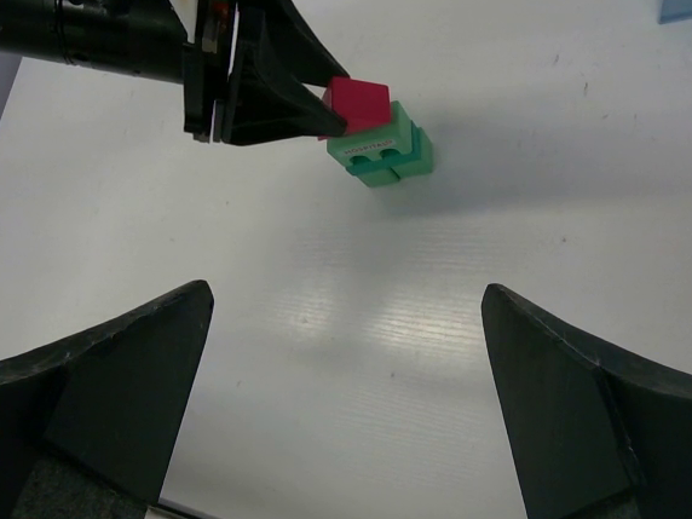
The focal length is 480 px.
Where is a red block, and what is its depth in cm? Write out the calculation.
Position in the image: (361, 102)
Endpoints: (355, 79), (359, 131)
Apparent size = √((359 - 355)² + (131 - 79)²) = 52 px
True size ≈ 3.5 cm
Depth = focal length · true size / apparent size = 480 · 3.5 / 52 = 32.3 cm
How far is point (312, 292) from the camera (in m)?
0.416
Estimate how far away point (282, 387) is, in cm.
40.3
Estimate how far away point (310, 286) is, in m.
0.418
